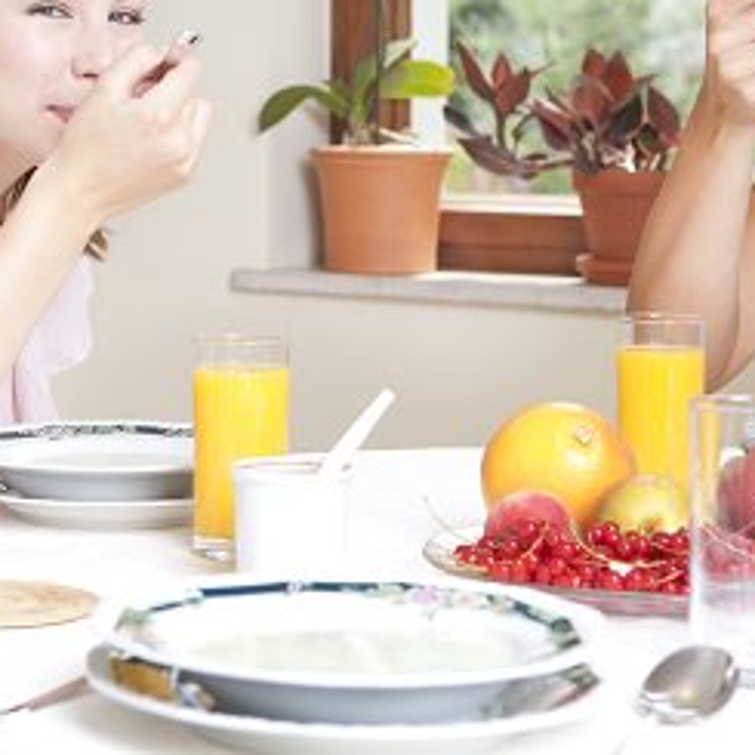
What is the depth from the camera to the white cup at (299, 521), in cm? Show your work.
Edges: (233, 515), (349, 514)
Physical span across the view ≈ 6.8 cm
Apparent span = √((349 - 233)² + (515 - 514)²) = 116 px
Focal length ≈ 2160 px
Distance from the camera = focal length × physical span / apparent span = 2160 × 6.8 / 116 = 126.6 cm
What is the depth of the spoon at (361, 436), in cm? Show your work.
Edges: (393, 390), (324, 475)
Physical span across the view ≈ 6.6 cm
Apparent span = √((393 - 324)² + (475 - 390)²) = 109 px
Distance from the camera = focal length × physical span / apparent span = 2160 × 6.6 / 109 = 130.8 cm
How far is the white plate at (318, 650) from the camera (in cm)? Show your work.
Edges: (98, 647), (590, 644)
Physical span across the view ≈ 24.0 cm
Apparent span = √((590 - 98)² + (647 - 644)²) = 492 px
Distance from the camera = focal length × physical span / apparent span = 2160 × 24.0 / 492 = 105.4 cm
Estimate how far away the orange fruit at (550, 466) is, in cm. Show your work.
Edges: (480, 463), (632, 463)
Physical span across the view ≈ 9.8 cm
Apparent span = 632 - 480 = 152 px
Distance from the camera = focal length × physical span / apparent span = 2160 × 9.8 / 152 = 139.3 cm
